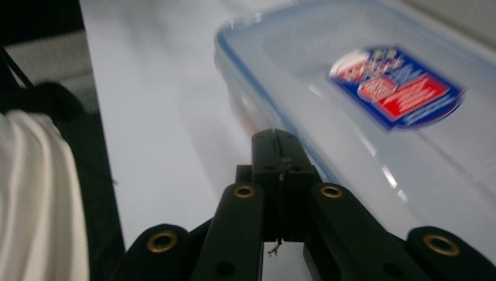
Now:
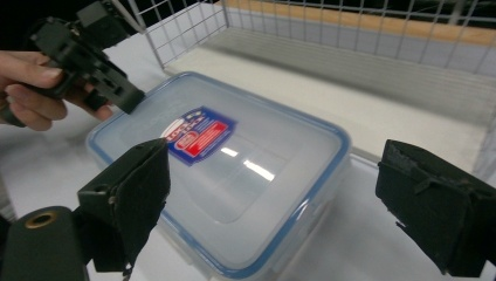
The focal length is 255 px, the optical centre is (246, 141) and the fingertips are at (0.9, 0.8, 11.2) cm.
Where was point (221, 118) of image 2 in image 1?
[433, 74]
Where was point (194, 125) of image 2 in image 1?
[388, 70]
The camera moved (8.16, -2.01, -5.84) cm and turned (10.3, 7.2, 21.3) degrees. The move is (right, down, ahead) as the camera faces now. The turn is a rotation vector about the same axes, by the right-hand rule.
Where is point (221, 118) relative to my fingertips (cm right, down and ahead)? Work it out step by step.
Same point in image 1: (433, 74)
Lens distortion: small
Corrected for the turn = (433, 74) rotated by (-10.3, -7.2, -21.3) degrees = (357, 73)
Shift in x = 357 − 221 = 136 px
Pixels from centre = 357 − 246 = 111 px
Depth = (focal length × move right − pixels from centre × move ahead) ÷ shift = (255 × 8.16 − 111 × (-5.84)) ÷ 136 = (2080.8 − (-648.24)) ÷ 136 = 2729.04 ÷ 136 = 20.1 cm
Right of the camera = (x − centre x) × depth ÷ focal length = (221 − 246) × 20.1 ÷ 255 = -2.0 cm
Down from the camera = (y − centre y) × depth ÷ focal length = (118 − 141) × 20.1 ÷ 255 = -1.8 cm
Offset = (right, down, depth) − fingertips = (-2.0, -1.8, 20.1) − (0.9, 0.8, 11.2) = (-2.9, -2.6, 8.9) cm
Between the fingers? no
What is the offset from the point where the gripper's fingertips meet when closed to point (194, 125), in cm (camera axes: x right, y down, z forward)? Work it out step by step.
Same point in image 1: (388, 70)
Lens distortion: small
Corrected for the turn = (388, 70) rotated by (-10.3, -7.2, -21.3) degrees = (320, 83)
Shift in x = 320 − 194 = 126 px
Pixels from centre = 320 − 246 = 74 px
Depth = (focal length × move right − pixels from centre × move ahead) ÷ shift = (255 × 8.16 − 74 × (-5.84)) ÷ 126 = (2080.8 − (-432.16)) ÷ 126 = 2512.96 ÷ 126 = 19.9 cm
Right of the camera = (x − centre x) × depth ÷ focal length = (194 − 246) × 19.9 ÷ 255 = -4.1 cm
Down from the camera = (y − centre y) × depth ÷ focal length = (125 − 141) × 19.9 ÷ 255 = -1.2 cm
Offset = (right, down, depth) − fingertips = (-4.1, -1.2, 19.9) − (0.9, 0.8, 11.2) = (-5.0, -2.0, 8.7) cm
Between the fingers? no
